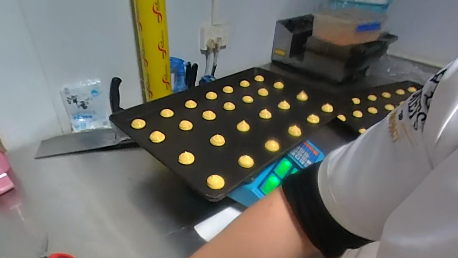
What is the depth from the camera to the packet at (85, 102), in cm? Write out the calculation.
Edge pixels: (80, 81), (90, 129)
Actual size across the view: about 15.3 cm
Apparent size = sqrt((90 - 80)^2 + (129 - 81)^2) = 49 px
Focal length: about 270 px
Depth = focal length * actual size / apparent size = 270 * 15.3 / 49 = 84.3 cm
